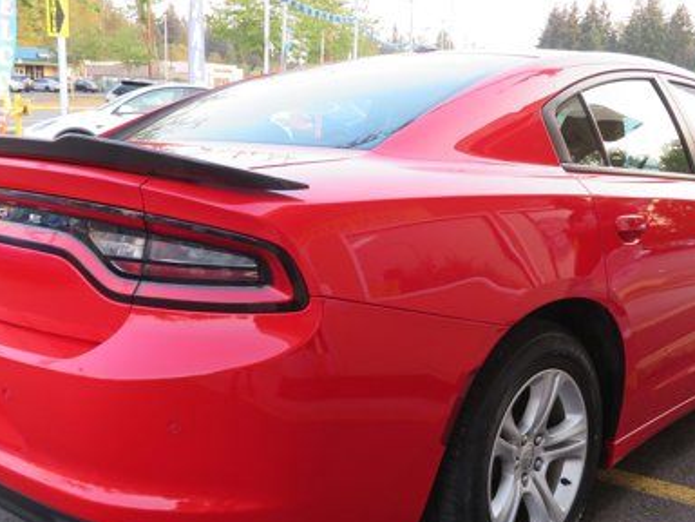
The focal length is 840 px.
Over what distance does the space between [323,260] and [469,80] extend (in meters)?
1.10

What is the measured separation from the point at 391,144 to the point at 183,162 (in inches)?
27.1

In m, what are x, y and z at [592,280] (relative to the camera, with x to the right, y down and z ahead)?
(0.68, 0.05, 2.31)

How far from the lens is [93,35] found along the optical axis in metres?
75.3

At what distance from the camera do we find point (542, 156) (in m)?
2.39

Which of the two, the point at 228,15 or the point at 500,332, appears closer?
the point at 500,332

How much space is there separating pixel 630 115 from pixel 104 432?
2027mm

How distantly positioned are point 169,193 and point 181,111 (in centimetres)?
152

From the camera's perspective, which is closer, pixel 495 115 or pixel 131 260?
pixel 131 260

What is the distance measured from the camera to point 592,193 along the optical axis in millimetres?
2382

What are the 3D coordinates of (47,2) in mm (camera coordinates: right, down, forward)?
(-5289, -4563, 15457)

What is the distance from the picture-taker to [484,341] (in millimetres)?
1994

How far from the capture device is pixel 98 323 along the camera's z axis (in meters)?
1.78

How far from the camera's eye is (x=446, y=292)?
1.91 meters

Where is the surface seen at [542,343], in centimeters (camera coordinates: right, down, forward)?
(52, 22, 221)

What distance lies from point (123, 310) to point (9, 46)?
15778 millimetres

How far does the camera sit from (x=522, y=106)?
2.45 metres

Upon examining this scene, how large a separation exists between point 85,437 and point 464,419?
880 mm

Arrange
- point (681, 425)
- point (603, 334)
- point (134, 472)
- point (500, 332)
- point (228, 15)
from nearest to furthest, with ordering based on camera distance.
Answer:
point (134, 472), point (500, 332), point (603, 334), point (681, 425), point (228, 15)

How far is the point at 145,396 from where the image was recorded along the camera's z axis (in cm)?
167

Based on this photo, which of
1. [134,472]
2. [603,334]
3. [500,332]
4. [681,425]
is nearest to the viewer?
[134,472]

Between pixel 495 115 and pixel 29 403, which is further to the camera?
pixel 495 115

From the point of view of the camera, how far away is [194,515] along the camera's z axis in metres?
1.69
